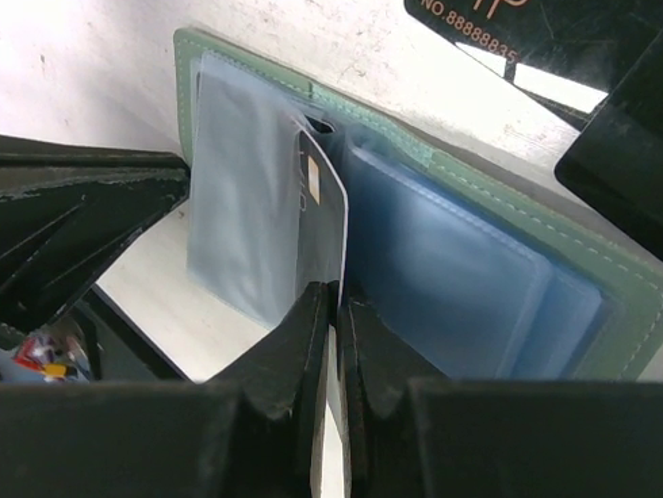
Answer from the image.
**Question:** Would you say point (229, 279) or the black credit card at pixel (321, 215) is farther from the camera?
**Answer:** point (229, 279)

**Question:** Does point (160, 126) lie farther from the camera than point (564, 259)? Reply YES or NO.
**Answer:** YES.

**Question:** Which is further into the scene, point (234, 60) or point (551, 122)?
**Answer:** point (234, 60)

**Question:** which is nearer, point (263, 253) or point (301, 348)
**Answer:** point (301, 348)

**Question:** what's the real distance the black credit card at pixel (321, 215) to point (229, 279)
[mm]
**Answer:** 76

